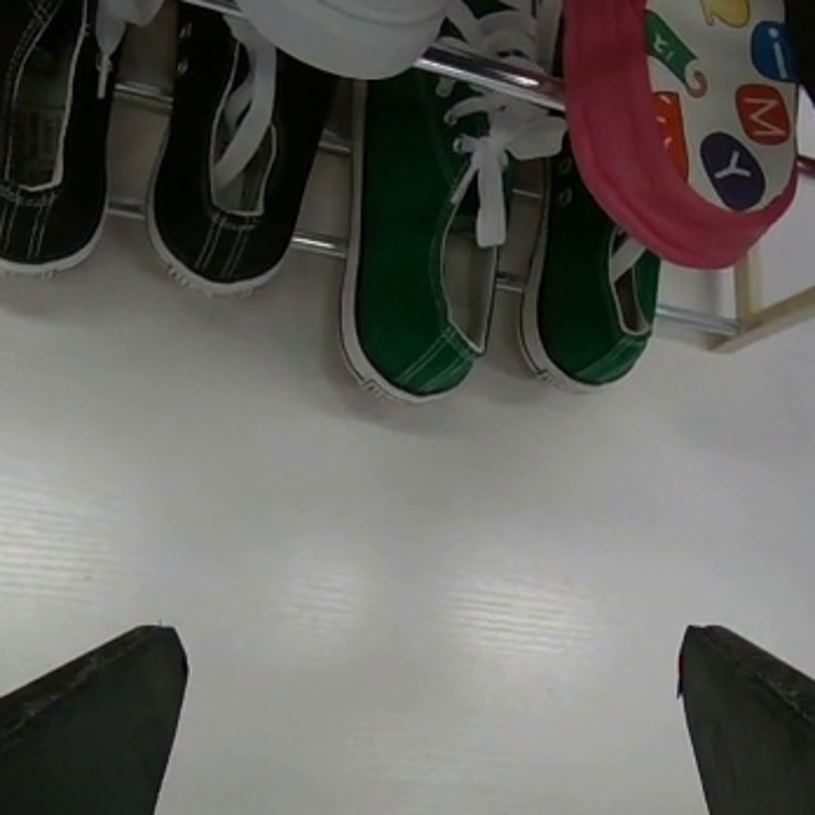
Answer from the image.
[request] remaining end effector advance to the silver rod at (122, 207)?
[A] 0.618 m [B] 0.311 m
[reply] [B] 0.311 m
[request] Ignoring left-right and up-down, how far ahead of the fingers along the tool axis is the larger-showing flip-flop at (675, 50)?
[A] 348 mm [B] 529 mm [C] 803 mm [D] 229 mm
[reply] [D] 229 mm
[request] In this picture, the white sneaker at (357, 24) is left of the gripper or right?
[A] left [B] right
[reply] [A] left
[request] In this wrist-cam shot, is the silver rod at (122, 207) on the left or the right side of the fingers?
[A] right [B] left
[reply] [B] left
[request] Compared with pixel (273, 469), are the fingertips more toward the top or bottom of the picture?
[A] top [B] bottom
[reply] [B] bottom
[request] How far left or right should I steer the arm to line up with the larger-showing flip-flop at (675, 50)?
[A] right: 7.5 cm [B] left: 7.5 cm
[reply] [A] right: 7.5 cm
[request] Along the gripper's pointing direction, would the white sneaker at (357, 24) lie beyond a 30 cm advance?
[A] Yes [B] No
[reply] [B] No
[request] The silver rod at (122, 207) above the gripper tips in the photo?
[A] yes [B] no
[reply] [A] yes
